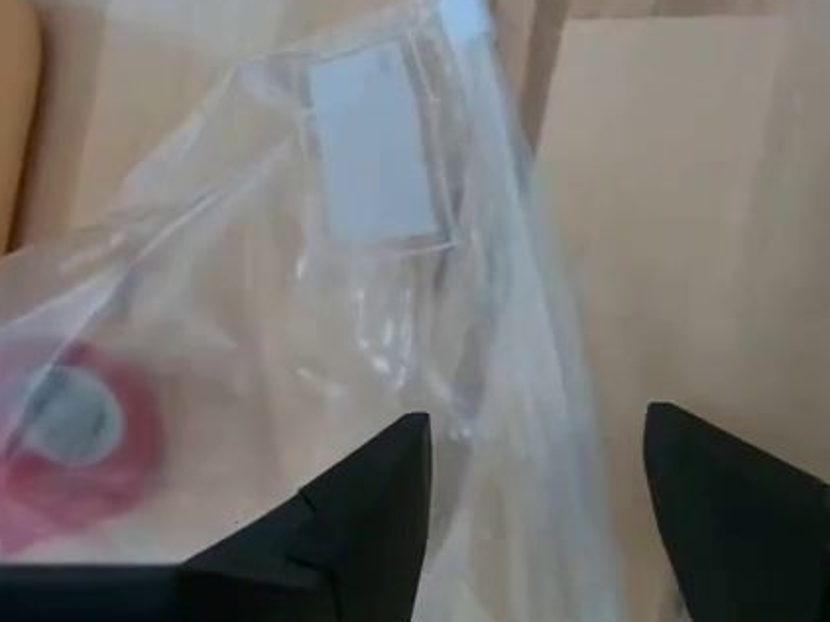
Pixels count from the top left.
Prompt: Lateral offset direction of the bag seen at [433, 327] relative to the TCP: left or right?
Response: left

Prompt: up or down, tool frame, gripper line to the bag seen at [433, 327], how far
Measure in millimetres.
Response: 6 mm up

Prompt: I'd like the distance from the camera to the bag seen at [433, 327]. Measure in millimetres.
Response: 148 mm

